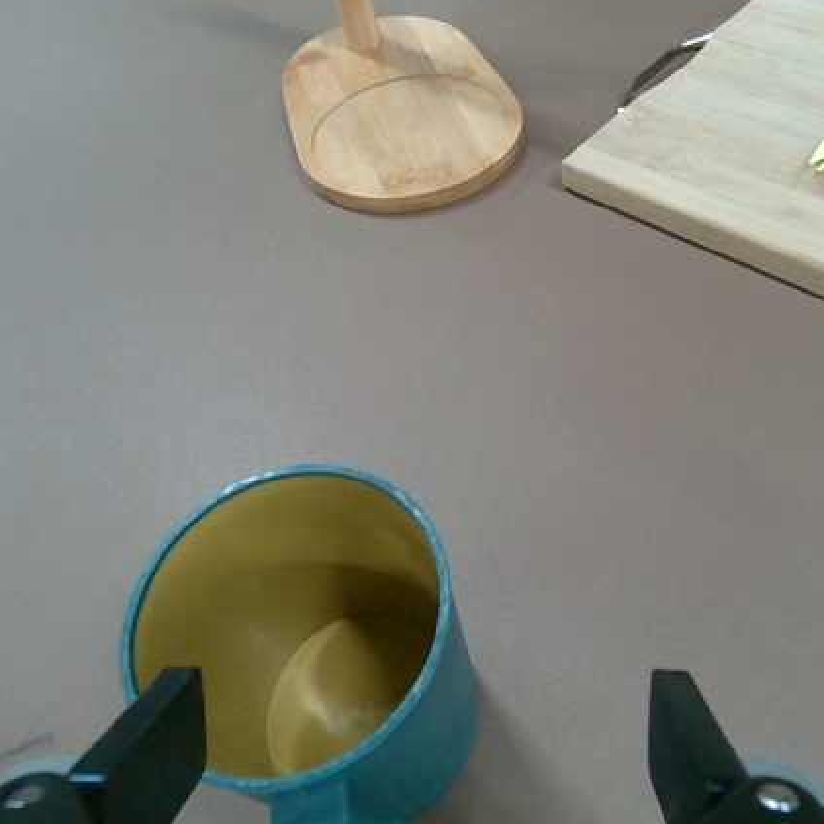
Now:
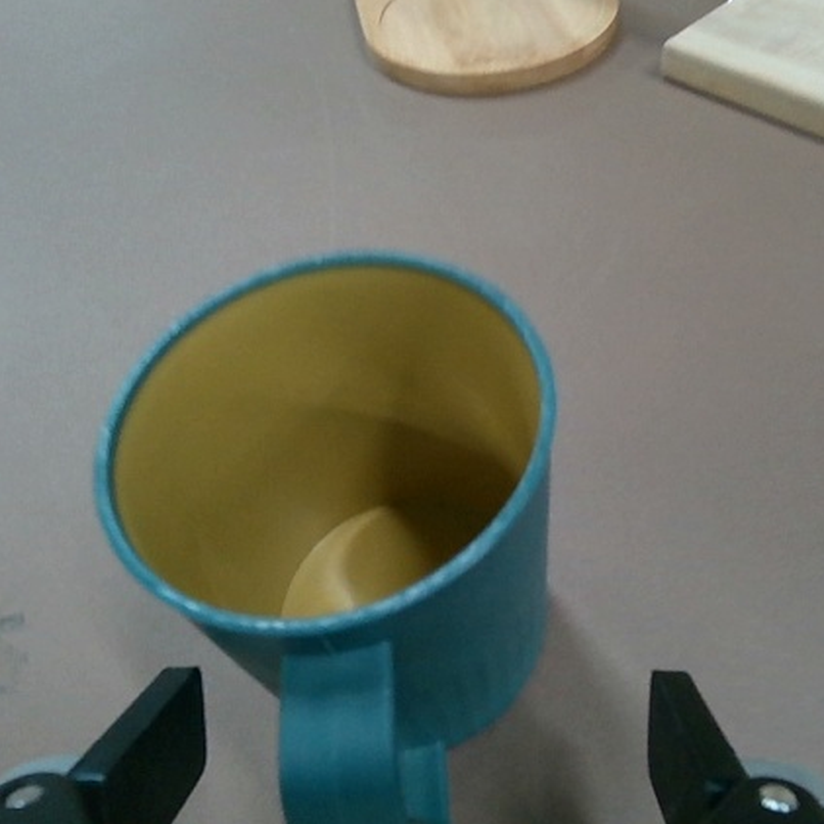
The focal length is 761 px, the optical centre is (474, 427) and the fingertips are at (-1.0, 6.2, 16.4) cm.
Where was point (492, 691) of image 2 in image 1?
[435, 781]
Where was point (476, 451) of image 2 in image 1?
[404, 579]
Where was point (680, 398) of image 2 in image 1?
[580, 498]
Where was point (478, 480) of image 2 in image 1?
[412, 594]
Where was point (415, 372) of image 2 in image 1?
[355, 535]
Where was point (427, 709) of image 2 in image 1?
[383, 804]
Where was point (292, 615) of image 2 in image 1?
[275, 752]
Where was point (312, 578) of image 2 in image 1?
[289, 688]
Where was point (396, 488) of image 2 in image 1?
[348, 604]
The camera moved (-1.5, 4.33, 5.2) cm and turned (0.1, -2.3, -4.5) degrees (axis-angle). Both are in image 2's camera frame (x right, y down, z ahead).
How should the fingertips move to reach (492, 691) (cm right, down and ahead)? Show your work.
Match in image 1: (435, 781)
Lens distortion: small
Without the rotation = (435, 781) rotated by (-0.1, 2.3, 4.5) degrees = (438, 779)
Parallax in y = 779 − 691 = 88 px
Pixels from centre = 779 − 427 = 352 px
Depth = (focal length × move down − pixels from centre × move ahead) ÷ parallax = (761 × 4.33 − 352 × 5.2) ÷ 88 = (3295.13 − 1830.4) ÷ 88 = 1464.73 ÷ 88 = 16.6 cm
Right of the camera = (x − centre x) × depth ÷ focal length = (492 − 474) × 16.6 ÷ 761 = 0.4 cm
Down from the camera = (y − centre y) × depth ÷ focal length = (691 − 427) × 16.6 ÷ 761 = 5.8 cm
Offset = (right, down, depth) − fingertips = (0.4, 5.8, 16.6) − (-1.0, 6.2, 16.4) = (1.4, -0.4, 0.2) cm
Is that point where the fingertips would close? yes
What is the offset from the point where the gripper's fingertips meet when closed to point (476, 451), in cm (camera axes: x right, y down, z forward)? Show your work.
Match in image 1: (404, 579)
Lens distortion: small
Without the rotation = (404, 579) rotated by (-0.1, 2.3, 4.5) degrees = (423, 575)
Parallax in y = 575 − 451 = 124 px
Pixels from centre = 575 − 427 = 148 px
Depth = (focal length × move down − pixels from centre × move ahead) ÷ parallax = (761 × 4.33 − 148 × 5.2) ÷ 124 = (3295.13 − 769.6) ÷ 124 = 2525.53 ÷ 124 = 20.4 cm
Right of the camera = (x − centre x) × depth ÷ focal length = (476 − 474) × 20.4 ÷ 761 = 0.1 cm
Down from the camera = (y − centre y) × depth ÷ focal length = (451 − 427) × 20.4 ÷ 761 = 0.6 cm
Offset = (right, down, depth) − fingertips = (0.1, 0.6, 20.4) − (-1.0, 6.2, 16.4) = (1.1, -5.6, 4.0) cm
Is that point where the fingertips would close? no
